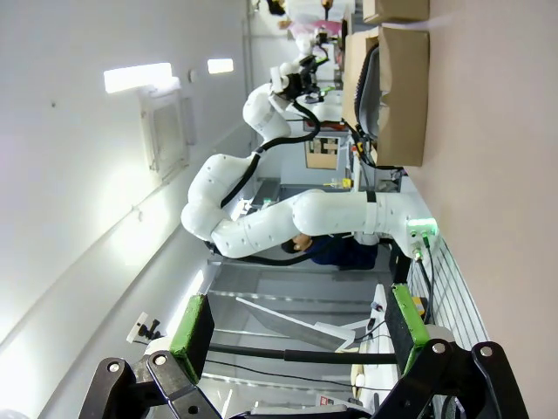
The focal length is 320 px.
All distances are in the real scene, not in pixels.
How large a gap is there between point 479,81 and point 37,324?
7.214 ft

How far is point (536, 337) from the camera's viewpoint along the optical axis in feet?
0.592

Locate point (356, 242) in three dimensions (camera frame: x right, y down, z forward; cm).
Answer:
(73.4, 25.0, 296.3)

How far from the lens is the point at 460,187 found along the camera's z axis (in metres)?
0.362

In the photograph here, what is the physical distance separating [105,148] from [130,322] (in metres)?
1.437

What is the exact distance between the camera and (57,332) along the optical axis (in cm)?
159.8

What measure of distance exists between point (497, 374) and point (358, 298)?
389.3 cm

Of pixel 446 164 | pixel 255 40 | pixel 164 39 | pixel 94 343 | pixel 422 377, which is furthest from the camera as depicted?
pixel 255 40

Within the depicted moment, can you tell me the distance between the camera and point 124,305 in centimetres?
233.0

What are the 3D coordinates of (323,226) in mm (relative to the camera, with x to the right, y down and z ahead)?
(112, 26, 788)

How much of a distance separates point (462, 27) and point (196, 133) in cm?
371.0

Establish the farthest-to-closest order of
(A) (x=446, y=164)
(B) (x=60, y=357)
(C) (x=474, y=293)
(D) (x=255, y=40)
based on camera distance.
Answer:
(D) (x=255, y=40), (B) (x=60, y=357), (A) (x=446, y=164), (C) (x=474, y=293)

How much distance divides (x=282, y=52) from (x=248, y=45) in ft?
2.220

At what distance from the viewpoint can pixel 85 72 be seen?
179.6 centimetres

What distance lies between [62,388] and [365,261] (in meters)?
2.815

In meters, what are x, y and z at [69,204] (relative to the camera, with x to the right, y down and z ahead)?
(-1.380, -0.074, 1.776)

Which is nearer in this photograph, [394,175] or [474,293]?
[474,293]

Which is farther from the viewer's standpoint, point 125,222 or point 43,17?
point 125,222

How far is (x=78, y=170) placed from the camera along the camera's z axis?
6.084ft

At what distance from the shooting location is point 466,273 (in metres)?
0.337

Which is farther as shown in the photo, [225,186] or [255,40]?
[255,40]

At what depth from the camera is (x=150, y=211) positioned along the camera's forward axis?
2757mm

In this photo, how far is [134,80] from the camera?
2.388 meters
